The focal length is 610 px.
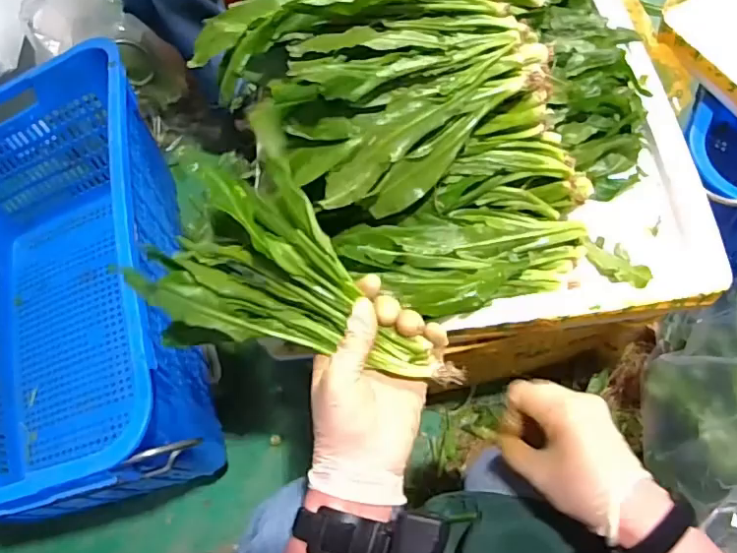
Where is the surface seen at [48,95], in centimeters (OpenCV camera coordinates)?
(-47.5, -27.6, 78.3)

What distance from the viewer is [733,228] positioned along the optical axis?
0.614 metres

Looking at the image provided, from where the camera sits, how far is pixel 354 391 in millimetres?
396

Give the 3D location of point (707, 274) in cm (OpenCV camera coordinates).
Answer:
(30.9, -0.5, 49.1)

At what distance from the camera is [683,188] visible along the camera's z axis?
0.539 meters

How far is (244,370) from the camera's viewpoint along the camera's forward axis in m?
0.857

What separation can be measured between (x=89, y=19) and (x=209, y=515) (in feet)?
2.842

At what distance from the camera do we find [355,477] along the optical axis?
380mm

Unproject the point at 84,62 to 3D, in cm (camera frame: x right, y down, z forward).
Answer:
(-41.1, -31.7, 77.5)

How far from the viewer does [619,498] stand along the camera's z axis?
35.2cm

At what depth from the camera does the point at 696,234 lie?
20.27 inches

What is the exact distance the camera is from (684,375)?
0.655 m

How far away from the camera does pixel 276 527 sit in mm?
439
